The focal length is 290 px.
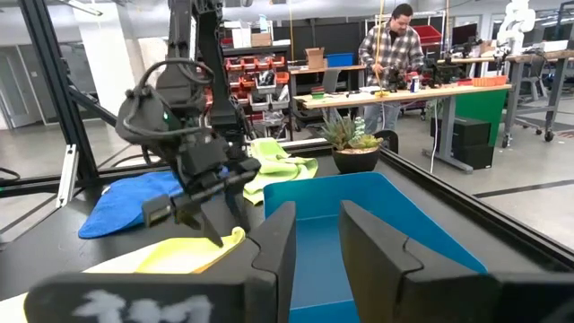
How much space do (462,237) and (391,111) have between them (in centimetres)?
229.6

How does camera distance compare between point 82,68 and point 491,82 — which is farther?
point 82,68

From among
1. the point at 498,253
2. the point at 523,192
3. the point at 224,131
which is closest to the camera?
the point at 498,253

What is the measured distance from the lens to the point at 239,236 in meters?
0.414

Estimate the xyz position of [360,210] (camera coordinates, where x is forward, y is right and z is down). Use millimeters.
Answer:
(95, 24, 15)

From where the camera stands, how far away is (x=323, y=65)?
349.6cm

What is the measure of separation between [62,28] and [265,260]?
5.544 meters

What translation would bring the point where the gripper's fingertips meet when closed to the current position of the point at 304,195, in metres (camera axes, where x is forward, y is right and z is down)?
(0.341, 0.013, 0.031)

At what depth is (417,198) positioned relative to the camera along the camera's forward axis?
19.50 inches

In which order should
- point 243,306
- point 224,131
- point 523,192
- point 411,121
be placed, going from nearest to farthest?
point 243,306, point 224,131, point 523,192, point 411,121

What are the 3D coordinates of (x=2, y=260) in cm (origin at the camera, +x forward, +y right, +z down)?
(41.7, -41.3, 14.0)

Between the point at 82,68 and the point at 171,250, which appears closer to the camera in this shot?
the point at 171,250

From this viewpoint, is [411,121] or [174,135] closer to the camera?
[174,135]

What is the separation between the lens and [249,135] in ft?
2.500

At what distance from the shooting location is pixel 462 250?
0.267m

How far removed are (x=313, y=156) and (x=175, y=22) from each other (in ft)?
1.408

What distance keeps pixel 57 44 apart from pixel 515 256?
0.866 metres

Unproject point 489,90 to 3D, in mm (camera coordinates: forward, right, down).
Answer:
(2245, 1559, -569)

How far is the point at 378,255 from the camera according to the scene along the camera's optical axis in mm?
69

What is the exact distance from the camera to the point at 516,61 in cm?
281.8

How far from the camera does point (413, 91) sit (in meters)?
2.290

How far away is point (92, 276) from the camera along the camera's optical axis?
36mm

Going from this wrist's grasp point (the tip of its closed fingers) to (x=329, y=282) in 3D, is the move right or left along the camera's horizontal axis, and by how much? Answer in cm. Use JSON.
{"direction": "right", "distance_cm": 3.6}

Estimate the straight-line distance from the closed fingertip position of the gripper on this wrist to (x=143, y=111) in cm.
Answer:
32.2

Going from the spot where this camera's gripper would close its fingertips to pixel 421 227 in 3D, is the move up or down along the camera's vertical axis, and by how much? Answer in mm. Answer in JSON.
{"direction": "down", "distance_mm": 56}

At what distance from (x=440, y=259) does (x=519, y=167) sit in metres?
3.147

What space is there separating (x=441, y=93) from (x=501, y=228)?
6.685 feet
